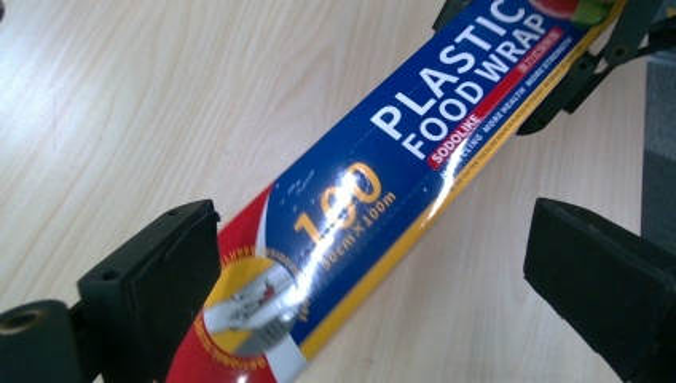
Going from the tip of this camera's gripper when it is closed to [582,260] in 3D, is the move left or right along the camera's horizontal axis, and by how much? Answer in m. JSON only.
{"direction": "right", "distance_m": 0.043}

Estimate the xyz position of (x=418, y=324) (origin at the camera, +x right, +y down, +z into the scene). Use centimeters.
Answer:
(4.8, 7.9, 20.6)

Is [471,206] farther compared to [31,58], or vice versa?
[31,58]

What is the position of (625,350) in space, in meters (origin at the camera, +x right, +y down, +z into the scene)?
(0.054, 0.030, 0.065)

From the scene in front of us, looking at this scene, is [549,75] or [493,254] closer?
[549,75]

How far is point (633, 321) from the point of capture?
2.48 inches

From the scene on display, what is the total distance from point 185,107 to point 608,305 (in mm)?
256

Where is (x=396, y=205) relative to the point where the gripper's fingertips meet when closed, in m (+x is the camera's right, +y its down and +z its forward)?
(0.011, -0.003, 0.007)

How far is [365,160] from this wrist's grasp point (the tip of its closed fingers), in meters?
0.022

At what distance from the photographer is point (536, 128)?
159 mm

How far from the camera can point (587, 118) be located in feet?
0.821

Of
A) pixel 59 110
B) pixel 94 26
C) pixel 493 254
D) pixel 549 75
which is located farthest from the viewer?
pixel 94 26

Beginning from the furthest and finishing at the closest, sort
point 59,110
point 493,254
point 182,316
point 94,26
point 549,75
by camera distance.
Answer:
point 94,26
point 59,110
point 493,254
point 549,75
point 182,316

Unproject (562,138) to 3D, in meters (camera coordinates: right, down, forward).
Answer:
(0.160, -0.038, 0.245)

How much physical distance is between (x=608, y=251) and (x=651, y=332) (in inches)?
0.59

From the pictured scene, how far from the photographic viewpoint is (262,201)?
12.4 cm

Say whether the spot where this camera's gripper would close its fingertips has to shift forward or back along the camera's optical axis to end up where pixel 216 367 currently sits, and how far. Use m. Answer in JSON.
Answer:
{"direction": "back", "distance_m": 0.017}

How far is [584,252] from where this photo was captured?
74 mm

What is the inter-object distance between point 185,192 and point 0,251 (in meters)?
0.115

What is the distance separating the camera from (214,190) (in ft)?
0.751

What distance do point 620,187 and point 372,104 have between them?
20.8 centimetres

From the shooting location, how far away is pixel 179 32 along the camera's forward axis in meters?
0.268

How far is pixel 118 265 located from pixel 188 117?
0.207 m

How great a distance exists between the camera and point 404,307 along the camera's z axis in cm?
20.9

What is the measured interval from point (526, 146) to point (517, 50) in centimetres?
12.4

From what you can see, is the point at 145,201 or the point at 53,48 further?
the point at 53,48

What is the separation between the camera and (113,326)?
0.058 metres
